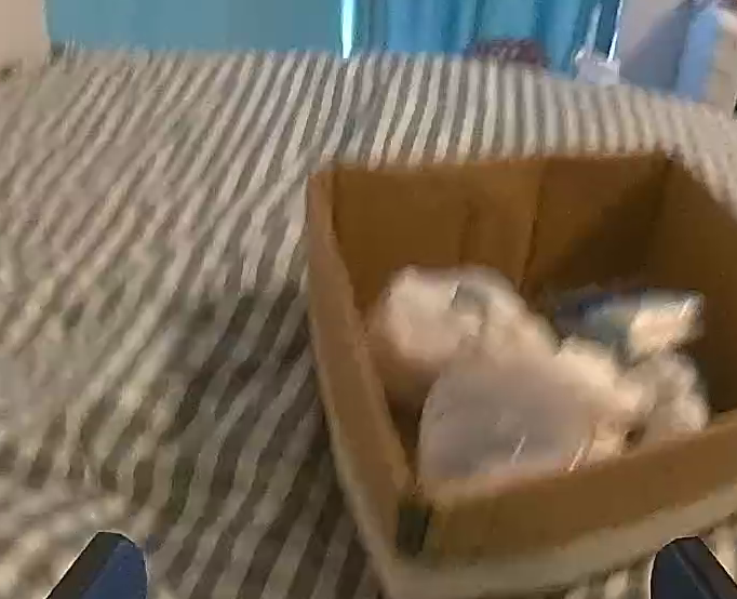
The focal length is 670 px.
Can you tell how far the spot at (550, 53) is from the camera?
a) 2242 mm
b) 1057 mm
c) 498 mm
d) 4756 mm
a)
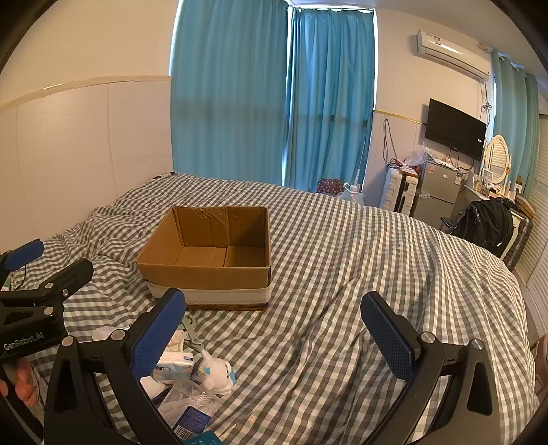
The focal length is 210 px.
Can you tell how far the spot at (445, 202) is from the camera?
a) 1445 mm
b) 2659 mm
a)
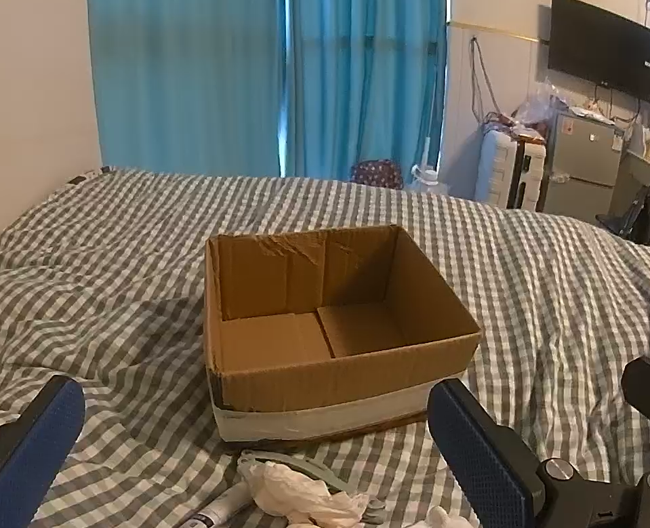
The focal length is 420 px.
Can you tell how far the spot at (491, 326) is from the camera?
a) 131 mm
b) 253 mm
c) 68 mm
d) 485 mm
d)
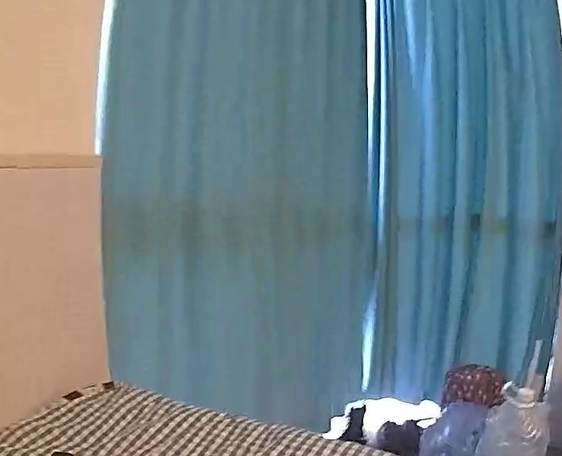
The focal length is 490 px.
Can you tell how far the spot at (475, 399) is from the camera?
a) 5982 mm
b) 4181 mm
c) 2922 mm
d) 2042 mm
d)
